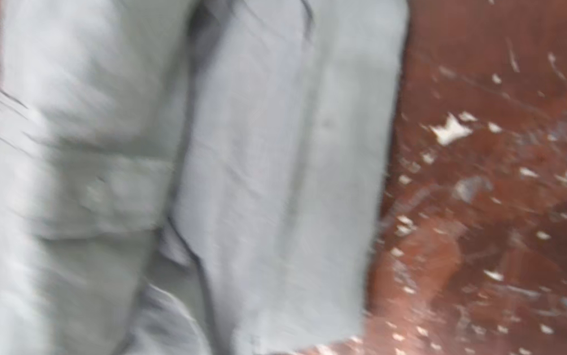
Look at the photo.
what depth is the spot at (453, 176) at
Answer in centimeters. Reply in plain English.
Around 17.1 centimeters.
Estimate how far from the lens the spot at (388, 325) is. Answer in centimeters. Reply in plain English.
The depth is 17.4 centimeters.
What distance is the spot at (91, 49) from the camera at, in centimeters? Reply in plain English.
About 12.0 centimeters from the camera.
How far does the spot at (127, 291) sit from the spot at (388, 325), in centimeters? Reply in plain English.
About 11.6 centimeters.
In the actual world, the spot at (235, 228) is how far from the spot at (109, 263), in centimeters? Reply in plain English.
Around 6.5 centimeters, point to point.
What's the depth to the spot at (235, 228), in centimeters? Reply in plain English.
Estimated at 19.3 centimeters.
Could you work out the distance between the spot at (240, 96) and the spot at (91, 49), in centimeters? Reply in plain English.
Looks like 7.7 centimeters.
